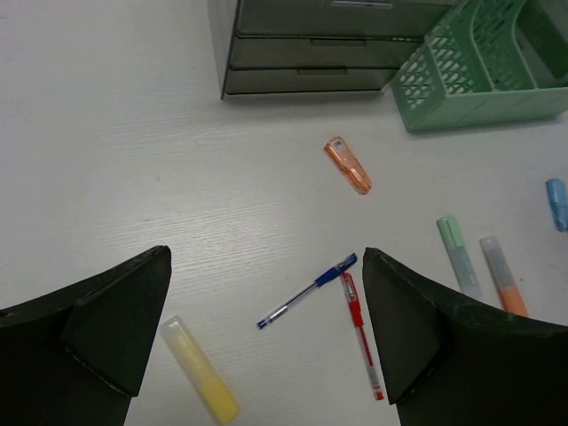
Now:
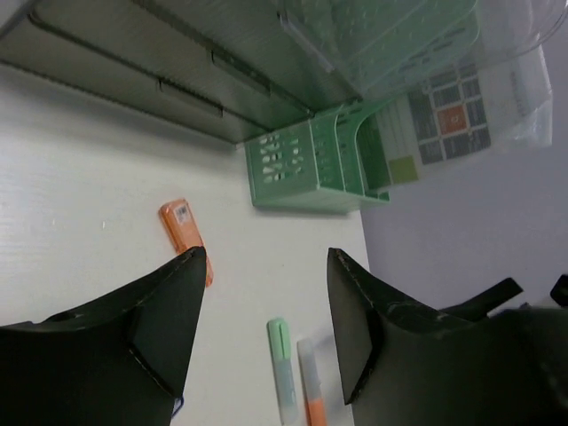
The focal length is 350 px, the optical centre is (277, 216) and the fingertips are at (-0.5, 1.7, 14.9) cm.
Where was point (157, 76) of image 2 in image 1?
[296, 67]
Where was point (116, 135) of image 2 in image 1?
[290, 110]
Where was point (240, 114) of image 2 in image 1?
[362, 66]
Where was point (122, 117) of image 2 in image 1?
[292, 99]
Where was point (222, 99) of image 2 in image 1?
[344, 62]
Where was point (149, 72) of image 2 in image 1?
[291, 67]
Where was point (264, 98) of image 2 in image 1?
[363, 48]
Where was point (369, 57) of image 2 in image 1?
out of view
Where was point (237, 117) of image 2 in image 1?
[361, 70]
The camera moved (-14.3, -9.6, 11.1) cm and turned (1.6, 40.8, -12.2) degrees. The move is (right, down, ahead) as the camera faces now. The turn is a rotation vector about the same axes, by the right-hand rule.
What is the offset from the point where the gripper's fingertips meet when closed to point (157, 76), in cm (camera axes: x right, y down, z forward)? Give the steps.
In image 1: (296, 67)
Lens distortion: small
Corrected for the turn = (296, 67) rotated by (-1.6, -40.8, 12.2) degrees = (54, 26)
Parallax in x = 54 - 157 = -103 px
Pixels from centre = 54 - 277 = -223 px
Depth = (focal length · move right - pixels from centre · move ahead) / parallax = (350 · (-14.3) - (-223) · 11.1) / (-103) = (-5005 - (-2475.3)) / (-103) = -2529.7 / (-103) = 24.6 cm
Right of the camera = (x - centre x) · depth / focal length = (157 - 277) · 24.6 / 350 = -8.4 cm
Down from the camera = (y - centre y) · depth / focal length = (76 - 216) · 24.6 / 350 = -9.8 cm
Offset = (right, down, depth) - fingertips = (-8.4, -9.8, 24.6) - (-0.5, 1.7, 14.9) = (-7.9, -11.5, 9.7) cm
Between the fingers? no
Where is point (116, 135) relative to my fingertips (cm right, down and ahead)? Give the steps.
In image 1: (290, 110)
Lens distortion: small
Corrected for the turn = (290, 110) rotated by (-1.6, -40.8, 12.2) degrees = (32, 71)
Parallax in x = 32 - 116 = -84 px
Pixels from centre = 32 - 277 = -245 px
Depth = (focal length · move right - pixels from centre · move ahead) / parallax = (350 · (-14.3) - (-245) · 11.1) / (-84) = (-5005 - (-2719.5)) / (-84) = -2285.5 / (-84) = 27.2 cm
Right of the camera = (x - centre x) · depth / focal length = (116 - 277) · 27.2 / 350 = -12.5 cm
Down from the camera = (y - centre y) · depth / focal length = (135 - 216) · 27.2 / 350 = -6.3 cm
Offset = (right, down, depth) - fingertips = (-12.5, -6.3, 27.2) - (-0.5, 1.7, 14.9) = (-12.0, -8.0, 12.3) cm
Between the fingers? no
